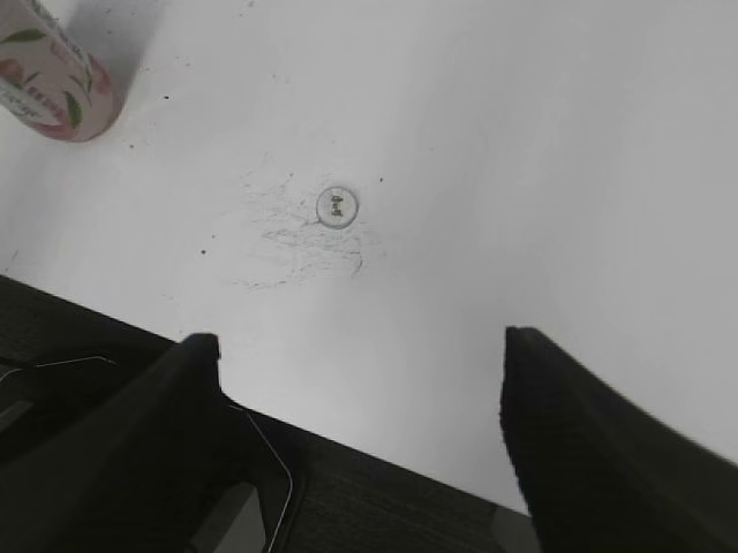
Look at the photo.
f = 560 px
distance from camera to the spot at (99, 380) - 85.6 cm
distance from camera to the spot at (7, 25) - 27.2 cm
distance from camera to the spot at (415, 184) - 40.5 cm
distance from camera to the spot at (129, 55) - 40.7 cm
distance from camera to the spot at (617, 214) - 40.9 cm
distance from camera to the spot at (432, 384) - 38.9 cm
